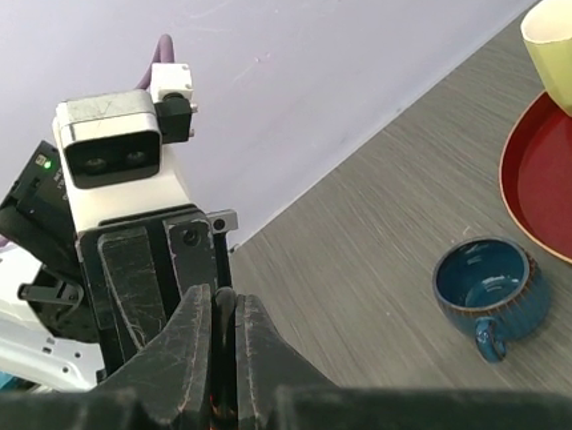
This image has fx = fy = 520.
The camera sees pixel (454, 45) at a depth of 80.9 centimetres.
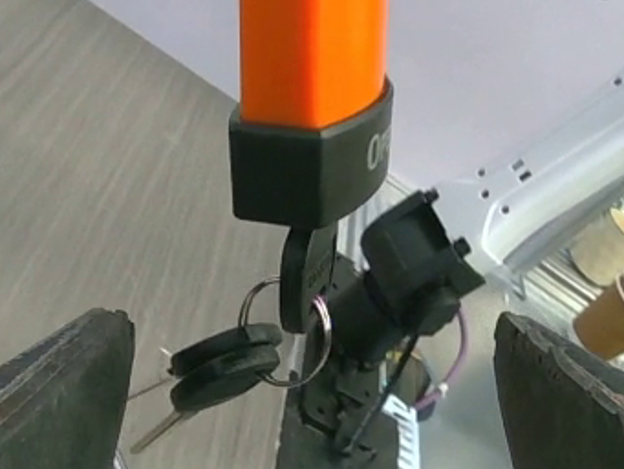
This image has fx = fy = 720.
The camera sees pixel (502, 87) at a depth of 79.0 centimetres.
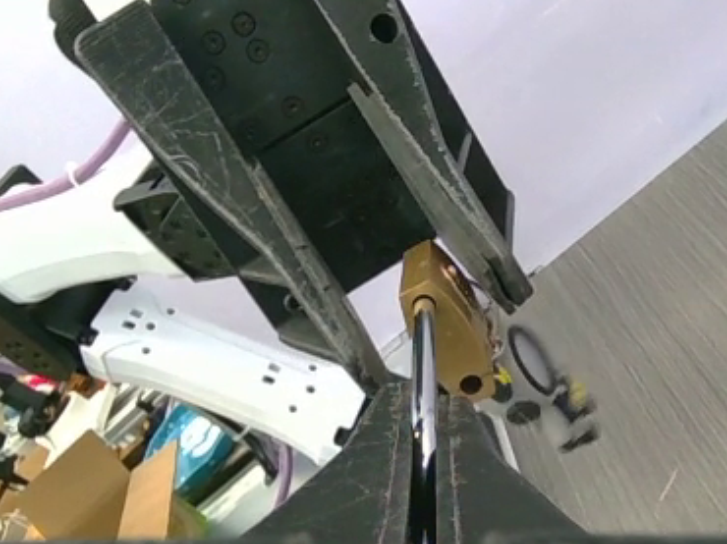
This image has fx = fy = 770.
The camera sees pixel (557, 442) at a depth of 59.3 centimetres.
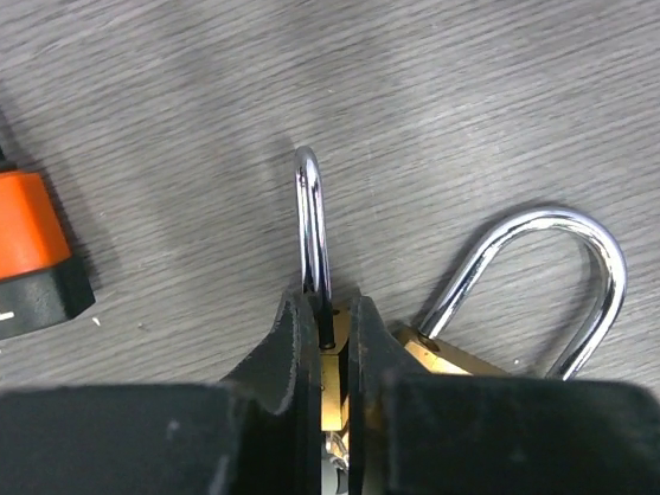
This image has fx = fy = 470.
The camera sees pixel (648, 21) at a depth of 13.1 centimetres.
